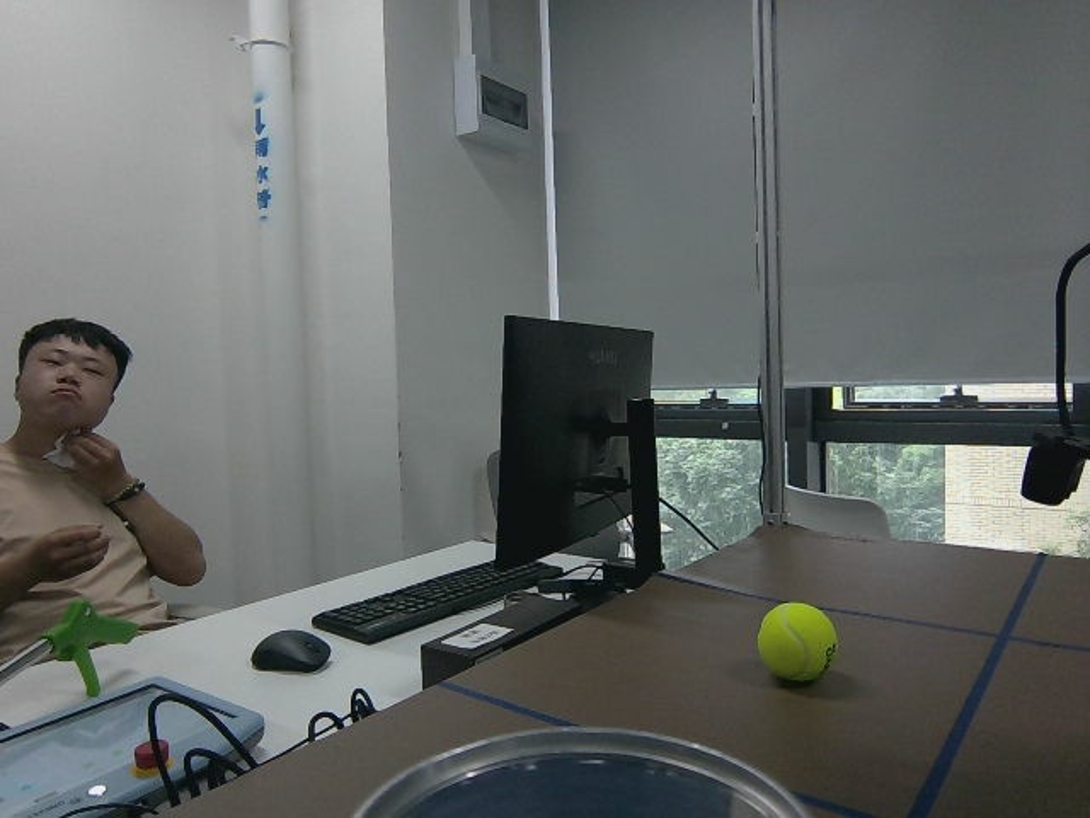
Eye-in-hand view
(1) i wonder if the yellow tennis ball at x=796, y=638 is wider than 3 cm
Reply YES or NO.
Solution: YES
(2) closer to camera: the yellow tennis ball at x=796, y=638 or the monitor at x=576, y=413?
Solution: the yellow tennis ball
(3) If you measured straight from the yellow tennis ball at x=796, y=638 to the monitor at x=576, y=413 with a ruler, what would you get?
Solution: approximately 51 cm
